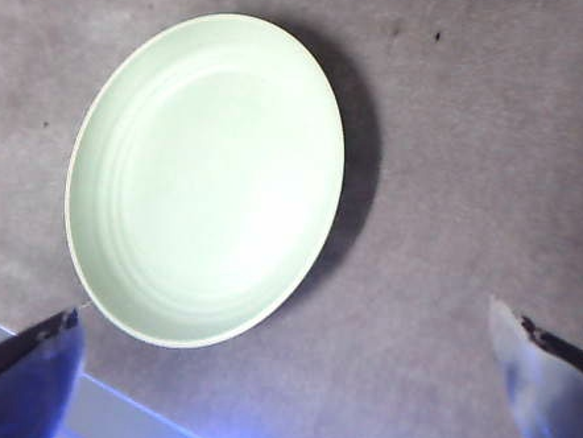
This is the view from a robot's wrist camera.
Question: How far is the point at <497, 374> away from the point at <4, 123> (centimeters)?
Answer: 40.6 centimetres.

Question: depth from camera for the point at <542, 293>
In centimeters, please.
Answer: 27.2 centimetres.

Question: Work out how far the point at <497, 374> is from the camera's viewpoint. In centimeters, please.
Answer: 27.6 centimetres.

Question: Answer this for the image: the point at <124, 371> closer to the camera than the point at <4, 123>? Yes or no?
Answer: Yes.

Question: I'd like to know the distance between the point at <136, 15> and the point at <339, 8>. In centimeters, please.
Answer: 16.2 centimetres.

Question: Tell me the distance from the viewpoint to the point at <136, 15>. In centimeters, please.
Answer: 42.6 centimetres.

Question: What's the depth to the point at <529, 143> (centimeters)?
Answer: 28.5 centimetres.

